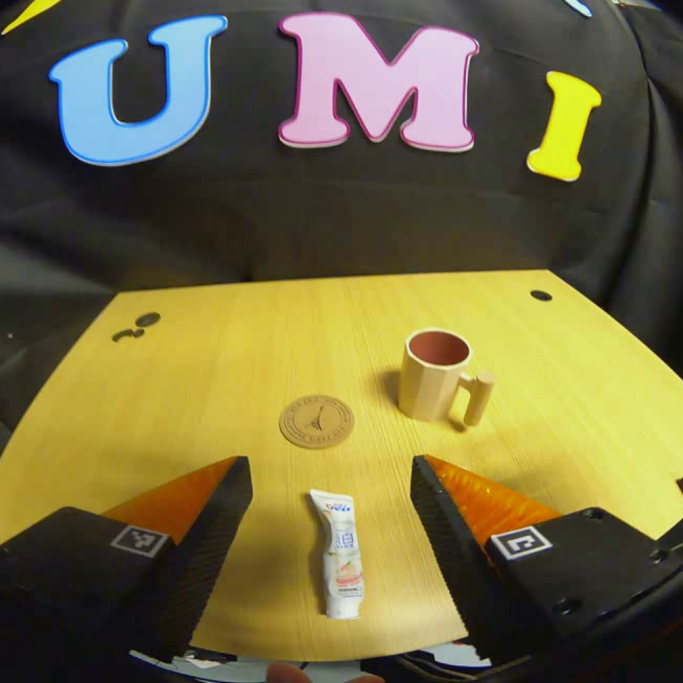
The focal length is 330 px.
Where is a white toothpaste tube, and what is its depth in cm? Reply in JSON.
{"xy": [336, 568], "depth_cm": 21.2}
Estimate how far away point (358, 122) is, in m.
0.482
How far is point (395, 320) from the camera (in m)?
0.593
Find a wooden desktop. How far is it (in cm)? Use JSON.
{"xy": [210, 370], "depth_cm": 46.4}
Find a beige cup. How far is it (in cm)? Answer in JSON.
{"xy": [439, 377], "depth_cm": 34.0}
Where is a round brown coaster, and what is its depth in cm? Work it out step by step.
Location: (318, 422)
Endpoints: (279, 421), (354, 421)
Apparent span = 354 - 279 = 75 px
Actual span ≈ 9.1 cm
Distance = focal length · actual span / apparent span = 330 · 9.1 / 75 = 40.0 cm
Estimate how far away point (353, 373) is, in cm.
46.8
